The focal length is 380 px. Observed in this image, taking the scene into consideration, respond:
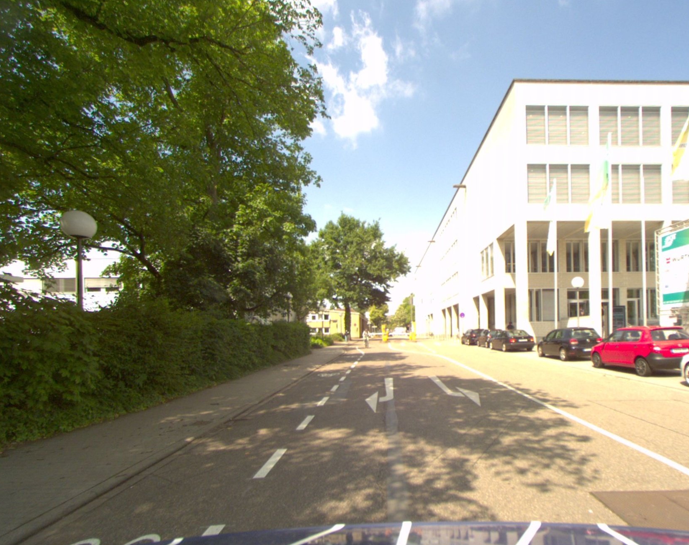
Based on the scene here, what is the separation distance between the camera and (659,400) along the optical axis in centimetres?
712

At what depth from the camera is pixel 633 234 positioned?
29.3 metres

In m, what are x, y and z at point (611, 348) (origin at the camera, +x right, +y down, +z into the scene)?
(8.97, 2.43, 11.27)

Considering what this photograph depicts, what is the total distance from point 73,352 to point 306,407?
4199mm

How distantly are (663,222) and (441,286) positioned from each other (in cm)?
3926

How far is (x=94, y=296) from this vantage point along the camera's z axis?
36.0m

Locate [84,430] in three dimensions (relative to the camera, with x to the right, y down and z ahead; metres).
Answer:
(-4.35, 2.73, 7.01)

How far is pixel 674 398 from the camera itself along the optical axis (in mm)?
7272

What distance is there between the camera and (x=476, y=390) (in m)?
9.07

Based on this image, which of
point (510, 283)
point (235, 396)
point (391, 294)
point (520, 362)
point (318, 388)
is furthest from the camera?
point (391, 294)

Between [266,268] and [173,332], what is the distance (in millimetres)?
7509

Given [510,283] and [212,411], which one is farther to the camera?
[510,283]

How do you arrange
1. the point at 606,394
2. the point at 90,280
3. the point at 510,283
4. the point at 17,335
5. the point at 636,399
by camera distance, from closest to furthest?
the point at 17,335 < the point at 636,399 < the point at 606,394 < the point at 510,283 < the point at 90,280

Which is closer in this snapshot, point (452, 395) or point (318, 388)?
point (452, 395)

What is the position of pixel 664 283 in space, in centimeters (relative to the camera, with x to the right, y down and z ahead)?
(1313, 30, 1381)

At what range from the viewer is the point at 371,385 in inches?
438

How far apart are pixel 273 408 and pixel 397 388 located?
3356 millimetres

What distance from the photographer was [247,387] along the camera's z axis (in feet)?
38.6

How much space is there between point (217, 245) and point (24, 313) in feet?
28.8

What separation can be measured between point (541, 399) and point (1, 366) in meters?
9.22

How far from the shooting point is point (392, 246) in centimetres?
5304

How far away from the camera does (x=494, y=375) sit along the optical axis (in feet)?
39.1

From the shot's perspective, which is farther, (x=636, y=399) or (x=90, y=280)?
(x=90, y=280)
